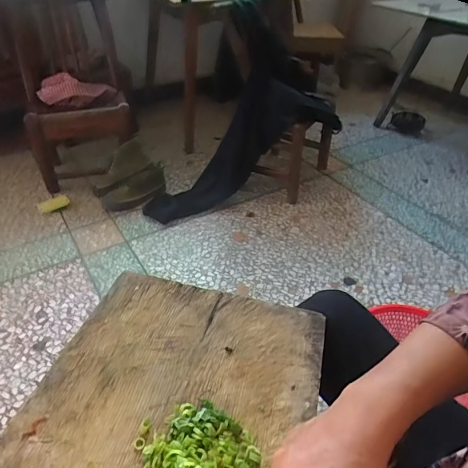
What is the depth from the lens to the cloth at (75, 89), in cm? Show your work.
Edges: (40, 87), (115, 94)
True size parallel to the image plane: about 26.8 cm
Size in the image = sqrt((115 - 40)^2 + (94 - 87)^2) = 75 px
Focal length: about 380 px
Distance = focal length * true size / size in the image = 380 * 26.8 / 75 = 135.8 cm
